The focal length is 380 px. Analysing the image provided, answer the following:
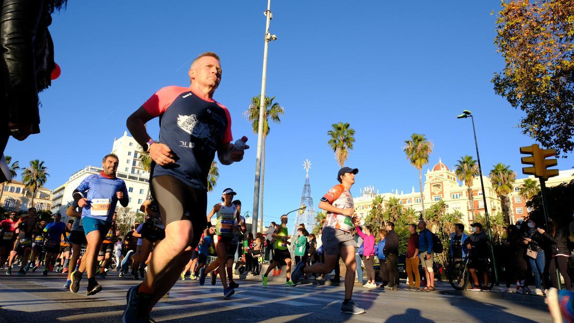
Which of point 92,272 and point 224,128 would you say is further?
point 92,272

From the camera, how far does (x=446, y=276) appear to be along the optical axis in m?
17.2

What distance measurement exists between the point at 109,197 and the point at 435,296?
7.17 m

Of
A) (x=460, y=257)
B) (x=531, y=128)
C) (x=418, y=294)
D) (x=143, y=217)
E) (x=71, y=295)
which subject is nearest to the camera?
(x=71, y=295)

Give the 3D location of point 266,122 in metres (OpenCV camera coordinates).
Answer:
(-1.73, -3.26, 31.52)

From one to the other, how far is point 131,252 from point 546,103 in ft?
59.1

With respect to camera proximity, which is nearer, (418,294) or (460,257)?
(418,294)

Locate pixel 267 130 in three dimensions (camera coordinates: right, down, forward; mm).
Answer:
(-1655, -2592, 31656)

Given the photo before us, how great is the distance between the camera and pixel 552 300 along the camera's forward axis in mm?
1873

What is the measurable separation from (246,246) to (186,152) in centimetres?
1209

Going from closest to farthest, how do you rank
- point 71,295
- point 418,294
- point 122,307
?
point 122,307, point 71,295, point 418,294

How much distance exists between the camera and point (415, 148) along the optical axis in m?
42.7

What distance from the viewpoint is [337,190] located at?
5.42m

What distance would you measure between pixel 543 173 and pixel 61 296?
9.43 meters

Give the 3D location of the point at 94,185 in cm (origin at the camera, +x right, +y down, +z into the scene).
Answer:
(-262, 33, 517)

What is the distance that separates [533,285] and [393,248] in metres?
5.86

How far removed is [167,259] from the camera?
2.29m

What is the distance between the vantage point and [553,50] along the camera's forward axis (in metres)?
15.6

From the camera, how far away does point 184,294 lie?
616 centimetres

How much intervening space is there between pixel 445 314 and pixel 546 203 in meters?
5.39

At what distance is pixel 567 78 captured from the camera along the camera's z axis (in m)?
16.0

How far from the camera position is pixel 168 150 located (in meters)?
2.39

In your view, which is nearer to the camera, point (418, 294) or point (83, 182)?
point (83, 182)
